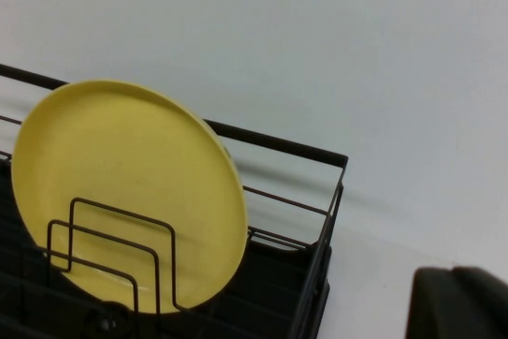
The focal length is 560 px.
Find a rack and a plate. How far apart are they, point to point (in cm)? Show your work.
Rack: pixel (4, 306), depth ≈ 43.1 cm
Plate: pixel (112, 143), depth ≈ 45.3 cm
Difference across the image ≈ 14.6 cm
Depth difference = 45.3 - 43.1 = 2.2 cm
Straight-line distance = √(difference across the image² + depth difference²) = √(14.6² + 2.2²) = 14.8 cm
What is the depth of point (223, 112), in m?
0.596
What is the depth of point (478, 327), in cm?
9.0
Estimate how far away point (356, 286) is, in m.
0.514
